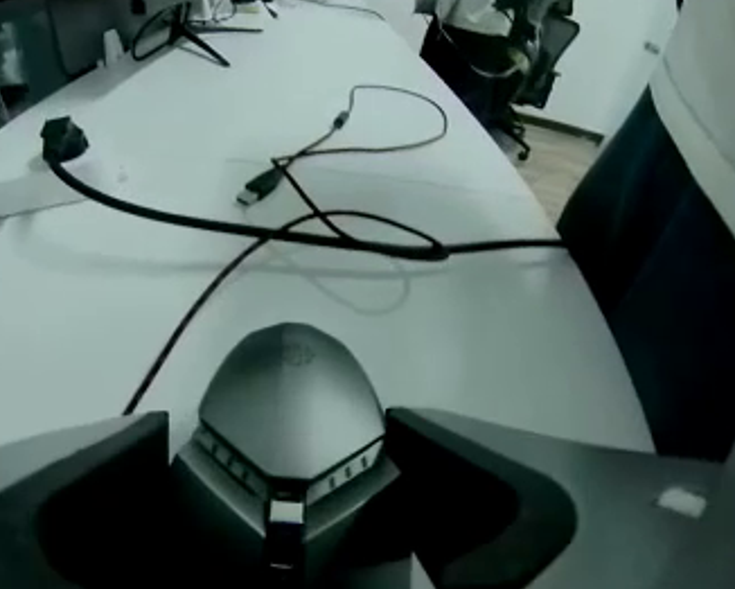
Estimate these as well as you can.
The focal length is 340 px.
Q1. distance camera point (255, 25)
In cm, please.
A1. 65.2 centimeters.

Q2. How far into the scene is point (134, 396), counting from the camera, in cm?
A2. 13.1 centimeters.

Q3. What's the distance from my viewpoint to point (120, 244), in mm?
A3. 178 millimeters.

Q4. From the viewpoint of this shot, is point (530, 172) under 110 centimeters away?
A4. No.

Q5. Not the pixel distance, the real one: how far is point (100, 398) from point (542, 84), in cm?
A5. 264.7 centimeters.

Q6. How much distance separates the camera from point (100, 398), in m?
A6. 0.125 meters.

